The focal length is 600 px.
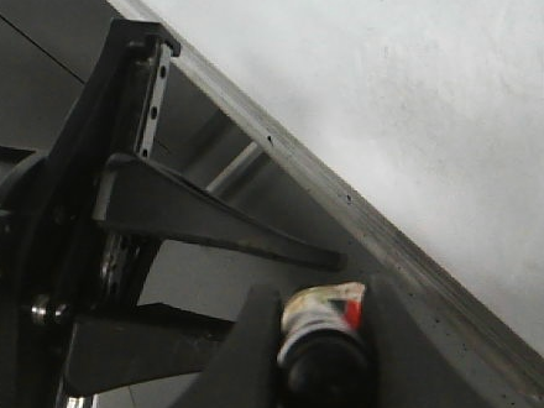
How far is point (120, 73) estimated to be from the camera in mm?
202

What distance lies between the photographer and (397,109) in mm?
256

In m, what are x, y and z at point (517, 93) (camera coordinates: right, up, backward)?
(0.087, 0.039, -0.209)

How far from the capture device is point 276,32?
0.309 meters

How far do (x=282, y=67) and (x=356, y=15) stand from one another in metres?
0.064

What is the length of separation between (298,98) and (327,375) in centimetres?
24.0

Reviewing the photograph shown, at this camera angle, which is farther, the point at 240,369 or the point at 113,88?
the point at 113,88

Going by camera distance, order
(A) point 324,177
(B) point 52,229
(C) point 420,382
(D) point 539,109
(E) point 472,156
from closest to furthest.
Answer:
1. (C) point 420,382
2. (B) point 52,229
3. (D) point 539,109
4. (E) point 472,156
5. (A) point 324,177

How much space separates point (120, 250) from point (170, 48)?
7.4 centimetres

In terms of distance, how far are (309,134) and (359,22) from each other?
69 mm

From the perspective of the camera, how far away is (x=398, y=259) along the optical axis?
10.88 inches

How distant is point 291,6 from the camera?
0.294 meters

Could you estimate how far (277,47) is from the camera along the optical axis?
31.2cm

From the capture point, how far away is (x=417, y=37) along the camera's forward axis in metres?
0.236

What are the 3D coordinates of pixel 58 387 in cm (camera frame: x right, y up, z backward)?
(-6.3, -5.4, -18.9)

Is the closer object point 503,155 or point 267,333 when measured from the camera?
point 267,333

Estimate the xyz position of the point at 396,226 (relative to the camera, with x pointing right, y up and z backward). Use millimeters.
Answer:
(57, -11, -276)

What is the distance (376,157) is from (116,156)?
0.126m

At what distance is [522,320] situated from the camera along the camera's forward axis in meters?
0.236

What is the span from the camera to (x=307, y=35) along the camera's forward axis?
290mm

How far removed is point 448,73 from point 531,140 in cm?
4.2

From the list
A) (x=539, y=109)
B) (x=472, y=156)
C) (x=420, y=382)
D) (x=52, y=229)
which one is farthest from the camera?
(x=472, y=156)

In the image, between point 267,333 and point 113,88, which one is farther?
point 113,88
